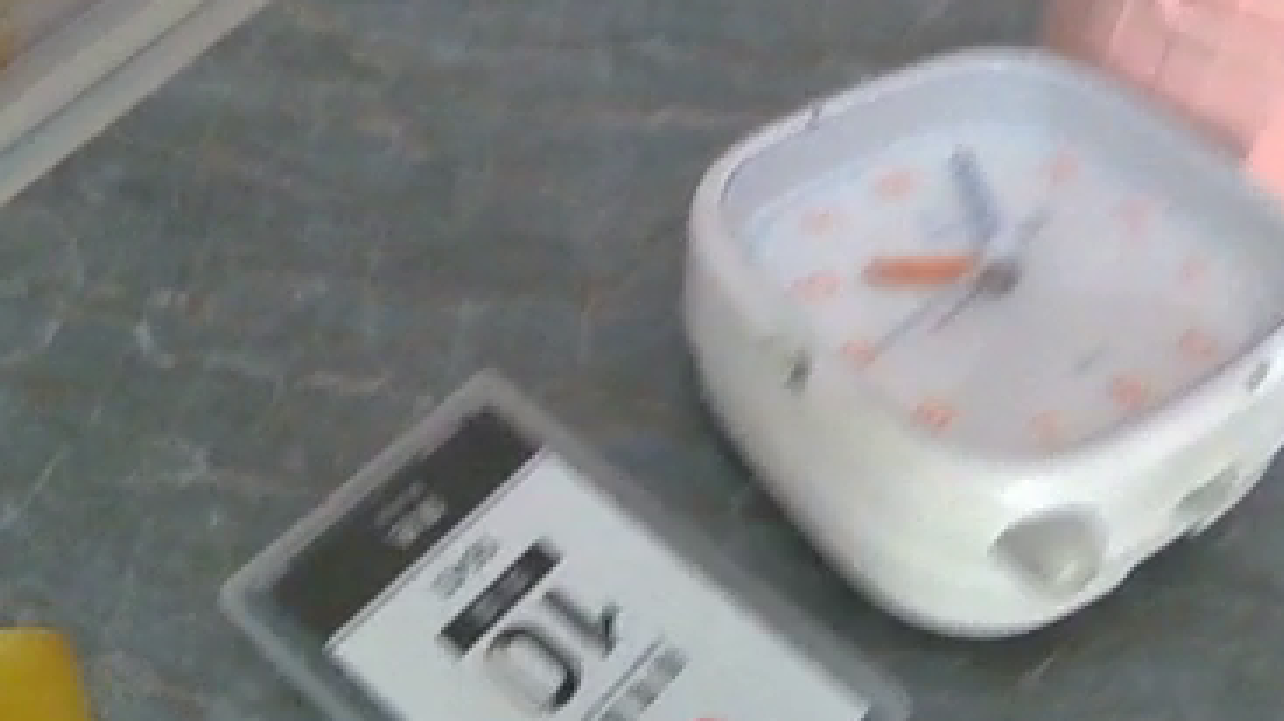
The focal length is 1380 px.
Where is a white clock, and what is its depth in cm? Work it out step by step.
Location: (1002, 309)
Opposite edges: (756, 475), (1236, 161)
Apparent size = √((1236 − 756)² + (475 − 161)²) = 574 px
Real size ≈ 9.7 cm
Distance from the camera = focal length × real size ÷ apparent size = 1380 × 9.7 ÷ 574 = 23.3 cm
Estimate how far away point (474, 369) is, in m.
0.25
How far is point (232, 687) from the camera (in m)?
0.20
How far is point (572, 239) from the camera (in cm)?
26.9
